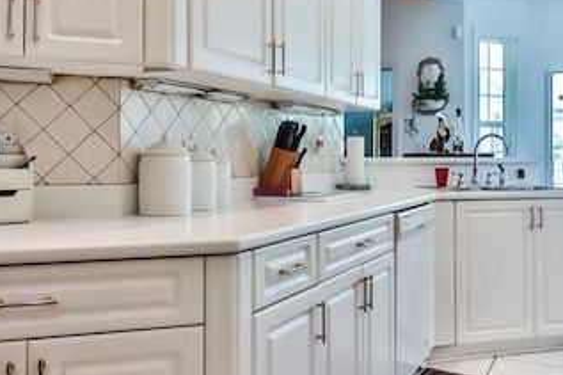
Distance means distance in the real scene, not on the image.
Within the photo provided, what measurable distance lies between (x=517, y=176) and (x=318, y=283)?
2.57 meters

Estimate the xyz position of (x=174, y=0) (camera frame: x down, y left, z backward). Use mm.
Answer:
(-576, 328, -1753)

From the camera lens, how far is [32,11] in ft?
5.25

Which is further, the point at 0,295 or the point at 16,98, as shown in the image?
the point at 16,98

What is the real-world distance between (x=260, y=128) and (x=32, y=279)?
5.62ft

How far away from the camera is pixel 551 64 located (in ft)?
20.3

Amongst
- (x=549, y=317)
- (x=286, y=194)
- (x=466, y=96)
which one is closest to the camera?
(x=286, y=194)

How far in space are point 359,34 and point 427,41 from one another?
10.9ft

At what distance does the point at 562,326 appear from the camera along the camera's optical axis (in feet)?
10.6

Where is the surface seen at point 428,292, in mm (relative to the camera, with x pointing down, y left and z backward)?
(511, -725, -2889)

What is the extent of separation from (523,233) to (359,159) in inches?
38.5

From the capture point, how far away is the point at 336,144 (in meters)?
3.59

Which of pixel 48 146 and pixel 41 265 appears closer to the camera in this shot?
pixel 41 265

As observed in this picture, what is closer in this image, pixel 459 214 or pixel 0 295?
pixel 0 295

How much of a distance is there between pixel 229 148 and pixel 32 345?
4.80ft

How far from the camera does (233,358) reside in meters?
1.35

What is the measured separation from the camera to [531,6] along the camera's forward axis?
6.25 m

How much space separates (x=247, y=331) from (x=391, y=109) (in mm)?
5081

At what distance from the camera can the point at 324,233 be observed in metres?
1.77

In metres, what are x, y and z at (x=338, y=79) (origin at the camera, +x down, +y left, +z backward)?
(-0.54, -0.28, -2.84)

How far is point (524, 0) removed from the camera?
6.21m

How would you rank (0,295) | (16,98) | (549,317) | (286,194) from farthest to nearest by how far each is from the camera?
(549,317) > (286,194) > (16,98) > (0,295)

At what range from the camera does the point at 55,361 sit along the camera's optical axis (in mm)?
1239
